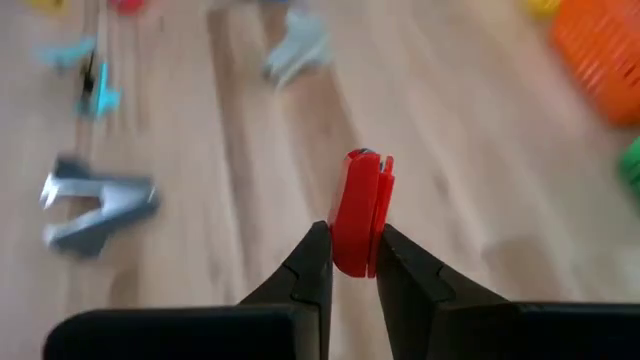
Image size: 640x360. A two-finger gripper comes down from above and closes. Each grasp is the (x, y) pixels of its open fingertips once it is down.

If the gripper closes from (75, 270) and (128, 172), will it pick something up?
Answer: Yes

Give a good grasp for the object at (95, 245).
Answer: [[58, 271], [144, 164]]

